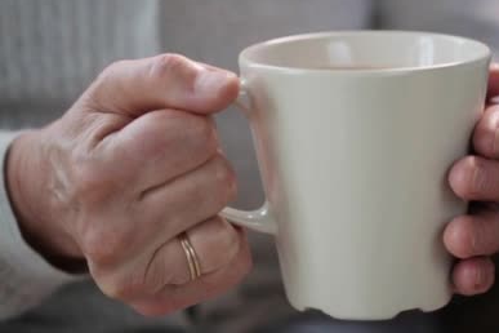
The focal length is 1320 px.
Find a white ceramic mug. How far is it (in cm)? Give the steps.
Location: (361, 163)
Endpoints: (353, 318), (366, 31)
Apparent span = sqrt((366 - 353)^2 + (318 - 31)^2) = 287 px
Actual span: about 10.0 cm
Depth = focal length * actual span / apparent span = 1320 * 10.0 / 287 = 46.0 cm
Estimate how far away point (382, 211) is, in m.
0.456
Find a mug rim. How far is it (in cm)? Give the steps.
Location: (362, 71)
Endpoints: (239, 56), (489, 50)
Apparent span = sqrt((489 - 239)^2 + (56 - 50)^2) = 250 px
Actual span: about 8.9 cm
Depth = focal length * actual span / apparent span = 1320 * 8.9 / 250 = 47.0 cm
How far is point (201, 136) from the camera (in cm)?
45.4
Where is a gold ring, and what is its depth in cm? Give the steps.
Location: (190, 256)
Endpoints: (182, 232), (197, 278)
Apparent span = sqrt((197 - 182)^2 + (278 - 232)^2) = 48 px
Actual span: about 1.7 cm
Depth = focal length * actual span / apparent span = 1320 * 1.7 / 48 = 46.8 cm
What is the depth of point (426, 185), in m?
0.461
